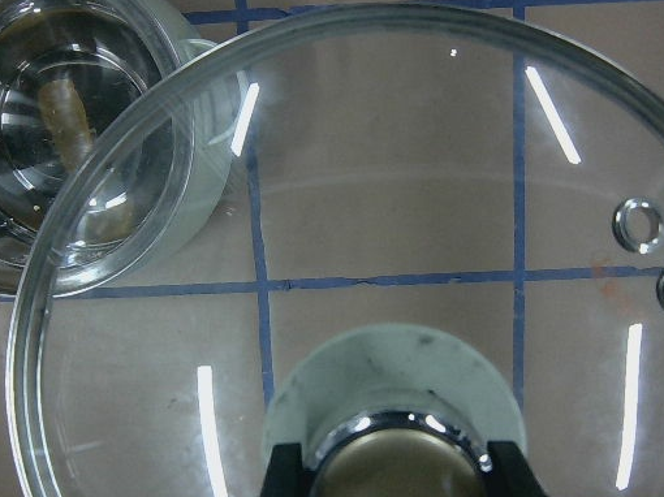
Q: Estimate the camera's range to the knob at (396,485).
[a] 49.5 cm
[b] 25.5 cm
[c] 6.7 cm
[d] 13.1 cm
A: d
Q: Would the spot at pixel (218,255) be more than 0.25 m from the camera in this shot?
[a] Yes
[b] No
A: a
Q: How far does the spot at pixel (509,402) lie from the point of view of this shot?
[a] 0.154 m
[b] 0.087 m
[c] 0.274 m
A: a
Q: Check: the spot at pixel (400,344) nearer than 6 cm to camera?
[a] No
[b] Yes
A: a
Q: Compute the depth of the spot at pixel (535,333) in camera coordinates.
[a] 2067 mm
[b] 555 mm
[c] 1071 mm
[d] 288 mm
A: b
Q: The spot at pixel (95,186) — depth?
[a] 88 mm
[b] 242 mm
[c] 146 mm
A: c
